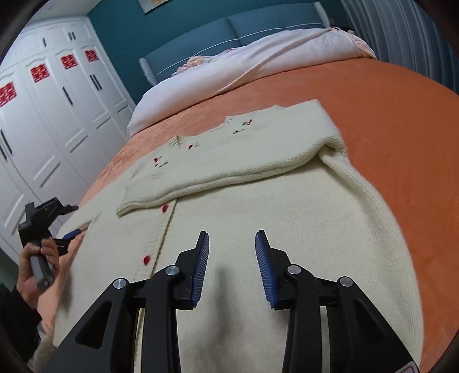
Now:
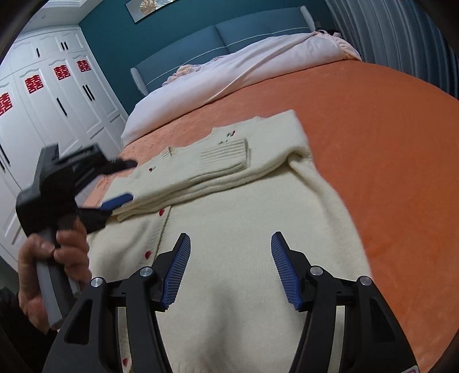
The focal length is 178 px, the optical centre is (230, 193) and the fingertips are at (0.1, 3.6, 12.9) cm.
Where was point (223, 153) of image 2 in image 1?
[239, 143]
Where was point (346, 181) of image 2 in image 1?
[383, 180]
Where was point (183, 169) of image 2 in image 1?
[193, 159]
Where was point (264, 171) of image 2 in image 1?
[292, 165]
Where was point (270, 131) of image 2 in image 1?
[294, 120]
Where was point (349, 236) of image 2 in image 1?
[396, 242]
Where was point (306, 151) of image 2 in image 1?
[340, 143]
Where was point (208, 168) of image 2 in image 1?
[222, 159]
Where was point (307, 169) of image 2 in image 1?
[343, 164]
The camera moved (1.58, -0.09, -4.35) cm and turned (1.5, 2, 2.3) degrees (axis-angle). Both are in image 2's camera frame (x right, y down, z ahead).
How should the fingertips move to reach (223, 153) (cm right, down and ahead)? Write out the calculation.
Same point in image 1: (239, 143)
Lens distortion: small
Without the rotation = (239, 143) rotated by (-1.5, -2, -2.3) degrees = (231, 148)
Parallax in x = 231 - 223 = 8 px, too small to triangulate
Estimated depth ≈ 29.0 cm
Right of the camera = (x - centre x) × depth / focal length = (223 - 230) × 29.0 / 178 = -1.1 cm
Down from the camera = (y - centre y) × depth / focal length = (153 - 193) × 29.0 / 178 = -6.5 cm
Offset = (right, down, depth) - fingertips = (-1.1, -6.5, 29.0) - (0.1, 3.6, 12.9) = (-1.2, -10.1, 16.1) cm
Between the fingers? no
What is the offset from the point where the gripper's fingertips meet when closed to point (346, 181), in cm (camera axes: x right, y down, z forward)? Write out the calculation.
Same point in image 1: (383, 180)
Lens distortion: too large to triangulate
Estimated depth ≈ 19.6 cm
Right of the camera ≈ 15.1 cm
Down from the camera ≈ -1.6 cm
Offset = (right, down, depth) - fingertips = (15.1, -1.6, 19.6) - (0.1, 3.6, 12.9) = (15.0, -5.2, 6.7) cm
Between the fingers? no
